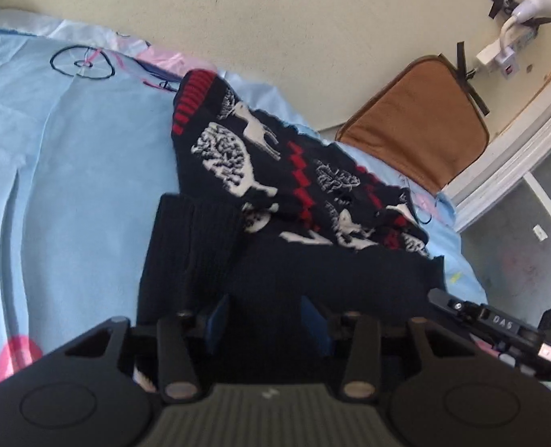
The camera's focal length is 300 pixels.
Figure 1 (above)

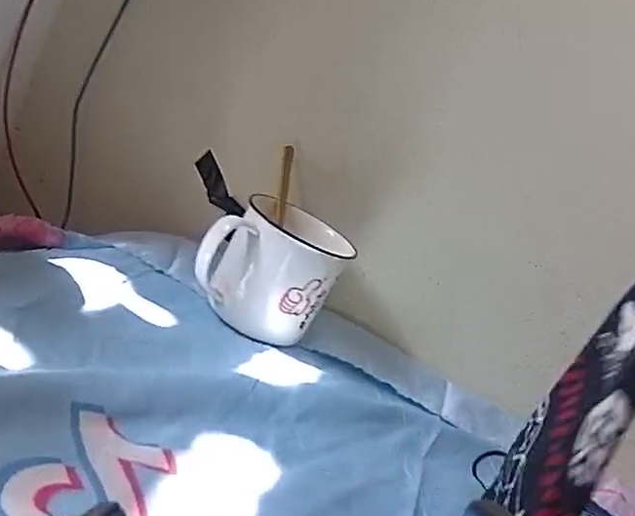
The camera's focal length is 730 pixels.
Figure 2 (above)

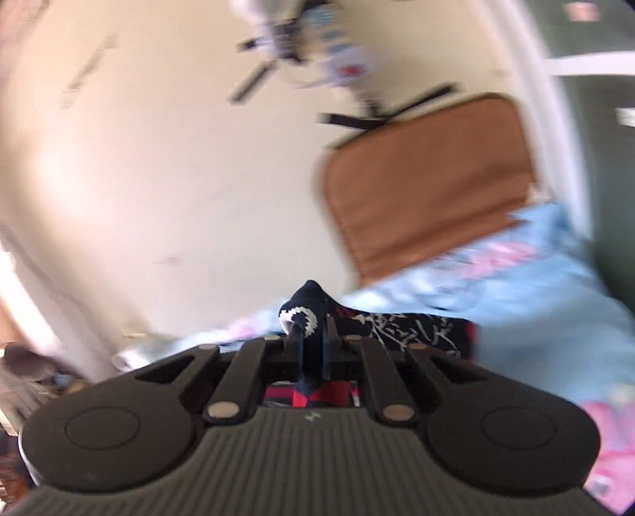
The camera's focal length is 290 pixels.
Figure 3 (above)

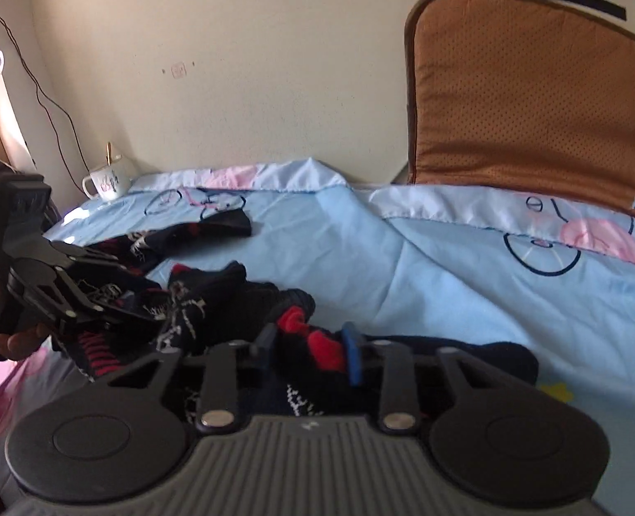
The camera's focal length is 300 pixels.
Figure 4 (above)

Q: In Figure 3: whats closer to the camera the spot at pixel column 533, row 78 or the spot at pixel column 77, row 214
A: the spot at pixel column 533, row 78
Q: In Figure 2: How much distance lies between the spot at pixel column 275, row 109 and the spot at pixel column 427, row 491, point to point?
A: ~317 millimetres
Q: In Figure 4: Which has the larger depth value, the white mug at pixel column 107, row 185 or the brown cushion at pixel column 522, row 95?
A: the white mug
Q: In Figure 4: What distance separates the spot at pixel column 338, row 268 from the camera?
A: ~273 millimetres
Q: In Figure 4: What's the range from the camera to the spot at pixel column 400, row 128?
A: ~383 millimetres
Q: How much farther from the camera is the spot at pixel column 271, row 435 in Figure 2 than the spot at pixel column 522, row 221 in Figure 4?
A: 147 millimetres
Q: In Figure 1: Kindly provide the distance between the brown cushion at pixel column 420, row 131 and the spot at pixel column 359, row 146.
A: ~131 millimetres
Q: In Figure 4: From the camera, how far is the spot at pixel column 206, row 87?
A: ~464 millimetres
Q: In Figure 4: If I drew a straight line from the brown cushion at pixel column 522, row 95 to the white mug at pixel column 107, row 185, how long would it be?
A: ~755 millimetres
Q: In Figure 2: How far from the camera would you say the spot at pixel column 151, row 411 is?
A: ~365 millimetres
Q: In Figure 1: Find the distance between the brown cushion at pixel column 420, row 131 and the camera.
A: ~499 millimetres
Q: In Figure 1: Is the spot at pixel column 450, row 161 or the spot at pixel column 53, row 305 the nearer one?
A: the spot at pixel column 53, row 305
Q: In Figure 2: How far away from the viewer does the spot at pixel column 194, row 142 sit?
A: ~594 millimetres
